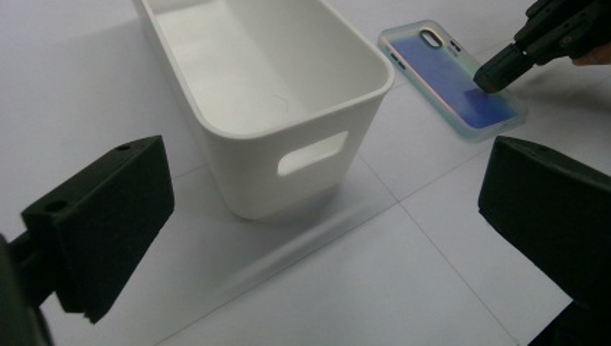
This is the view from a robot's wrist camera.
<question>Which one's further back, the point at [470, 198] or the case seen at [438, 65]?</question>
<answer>The case seen at [438, 65]</answer>
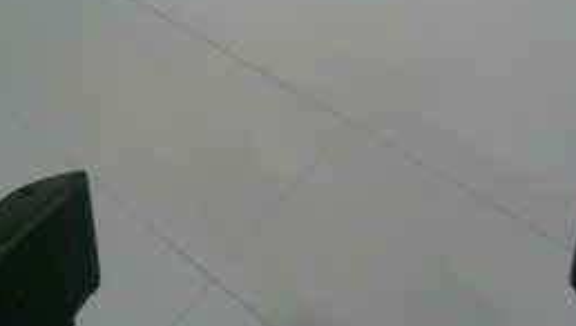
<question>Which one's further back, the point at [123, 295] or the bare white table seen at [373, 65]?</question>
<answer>The bare white table seen at [373, 65]</answer>
